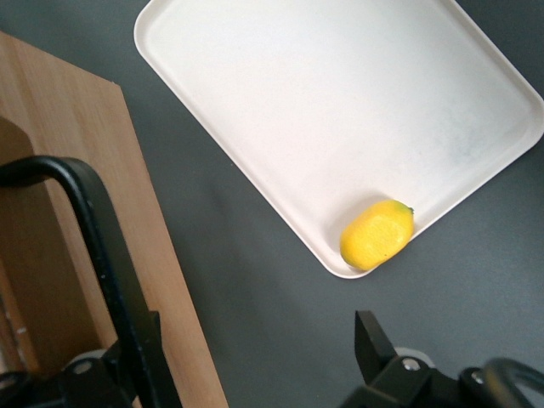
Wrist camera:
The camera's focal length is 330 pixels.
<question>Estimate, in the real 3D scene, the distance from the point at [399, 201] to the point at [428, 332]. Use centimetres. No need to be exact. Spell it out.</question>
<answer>sixteen centimetres</answer>
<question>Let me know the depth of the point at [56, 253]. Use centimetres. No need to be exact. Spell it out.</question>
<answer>thirteen centimetres</answer>
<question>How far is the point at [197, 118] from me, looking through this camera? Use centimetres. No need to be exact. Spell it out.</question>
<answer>thirty-seven centimetres</answer>
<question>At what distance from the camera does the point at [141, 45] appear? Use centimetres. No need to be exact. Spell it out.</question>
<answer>thirty-seven centimetres</answer>
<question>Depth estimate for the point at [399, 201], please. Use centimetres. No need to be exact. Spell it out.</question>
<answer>thirty-three centimetres</answer>
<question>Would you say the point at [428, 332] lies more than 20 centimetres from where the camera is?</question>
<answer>yep</answer>
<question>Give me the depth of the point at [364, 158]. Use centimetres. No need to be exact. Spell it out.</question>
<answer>thirty-five centimetres</answer>
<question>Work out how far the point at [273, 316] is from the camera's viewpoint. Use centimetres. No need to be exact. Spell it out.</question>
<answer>thirty-nine centimetres</answer>
